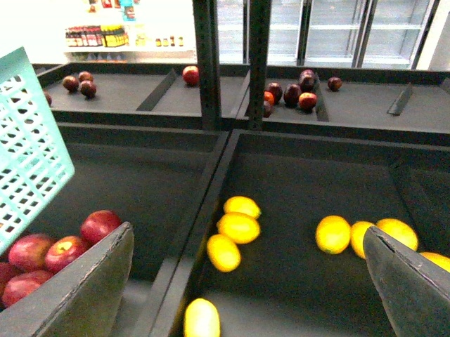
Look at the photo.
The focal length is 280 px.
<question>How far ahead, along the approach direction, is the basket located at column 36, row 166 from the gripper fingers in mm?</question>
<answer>253 mm.</answer>
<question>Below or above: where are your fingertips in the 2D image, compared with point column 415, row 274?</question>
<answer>Above.</answer>
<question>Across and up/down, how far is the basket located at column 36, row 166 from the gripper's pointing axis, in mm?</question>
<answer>Left: 265 mm / down: 113 mm.</answer>
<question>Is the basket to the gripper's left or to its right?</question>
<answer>Left.</answer>
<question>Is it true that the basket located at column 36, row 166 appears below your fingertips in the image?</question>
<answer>No.</answer>
